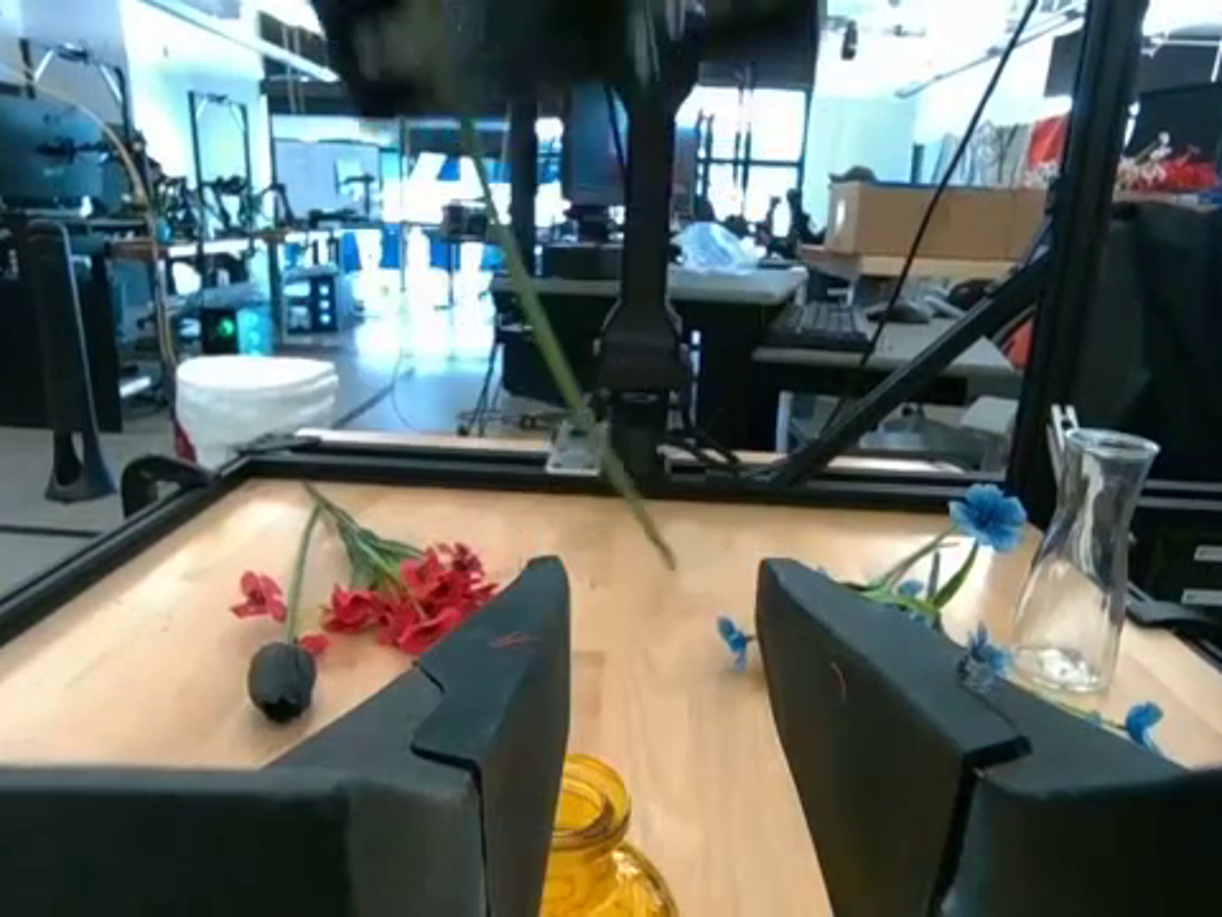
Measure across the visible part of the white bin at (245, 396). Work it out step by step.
Real size ≈ 45.0 cm
Edges: (176, 412), (332, 412)
Size in the image = 332 − 176 = 156 px
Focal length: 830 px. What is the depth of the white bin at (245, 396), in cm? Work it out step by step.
Distance = focal length × real size / size in the image = 830 × 45.0 / 156 = 239.4 cm
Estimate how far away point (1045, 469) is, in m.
0.746
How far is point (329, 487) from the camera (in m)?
0.773
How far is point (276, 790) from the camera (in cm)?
3.6
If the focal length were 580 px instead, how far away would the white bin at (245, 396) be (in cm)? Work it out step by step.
Distance = focal length × real size / size in the image = 580 × 45.0 / 156 = 167.3 cm
